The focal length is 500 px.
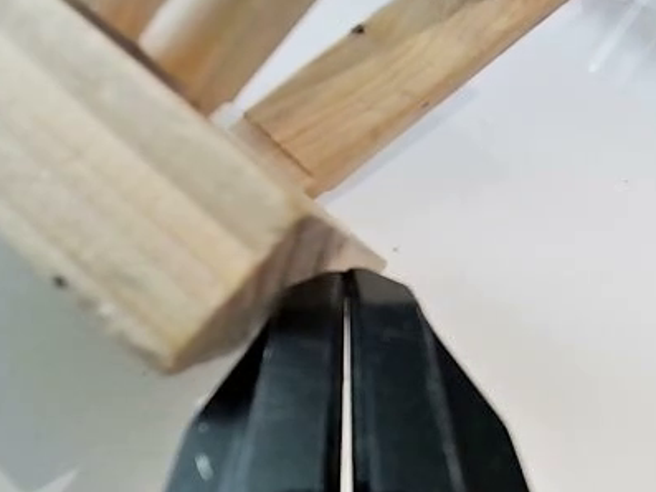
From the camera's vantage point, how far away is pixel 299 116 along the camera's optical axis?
0.536ft

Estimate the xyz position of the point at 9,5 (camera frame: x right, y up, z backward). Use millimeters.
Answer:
(-47, 35, -77)

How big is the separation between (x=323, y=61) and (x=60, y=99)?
0.109 m

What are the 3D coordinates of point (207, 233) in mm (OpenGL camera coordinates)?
(-17, 2, -69)

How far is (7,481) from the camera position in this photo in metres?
0.122

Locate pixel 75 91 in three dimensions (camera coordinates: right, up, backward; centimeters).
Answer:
(-3.6, 2.2, -7.4)

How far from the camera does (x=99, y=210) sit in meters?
0.071

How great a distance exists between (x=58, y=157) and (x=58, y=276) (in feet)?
0.056

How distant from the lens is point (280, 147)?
0.161m

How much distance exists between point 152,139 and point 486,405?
0.059 m

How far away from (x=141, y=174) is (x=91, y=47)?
21 mm

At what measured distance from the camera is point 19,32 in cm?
7.6

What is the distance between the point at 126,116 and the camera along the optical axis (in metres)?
0.073

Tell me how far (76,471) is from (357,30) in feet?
0.506

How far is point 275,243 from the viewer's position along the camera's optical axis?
6.9cm

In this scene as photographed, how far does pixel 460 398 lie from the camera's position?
64 mm

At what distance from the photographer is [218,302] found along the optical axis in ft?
0.220

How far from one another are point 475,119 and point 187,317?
254 mm
